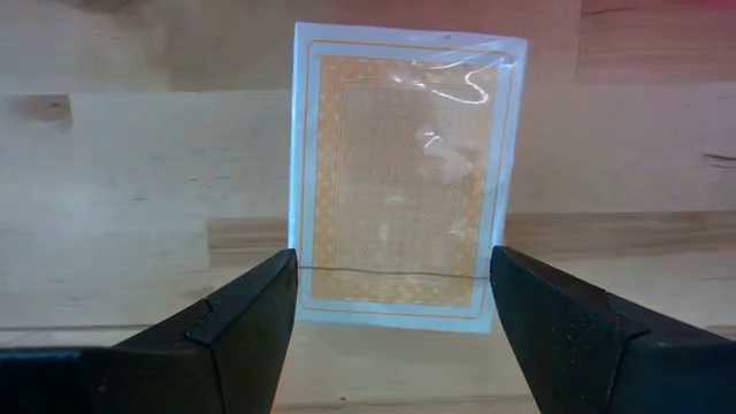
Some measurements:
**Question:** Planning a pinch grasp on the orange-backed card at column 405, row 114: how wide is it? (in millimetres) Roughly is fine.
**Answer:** 65

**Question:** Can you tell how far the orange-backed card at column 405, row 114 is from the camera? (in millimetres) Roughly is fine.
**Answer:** 111

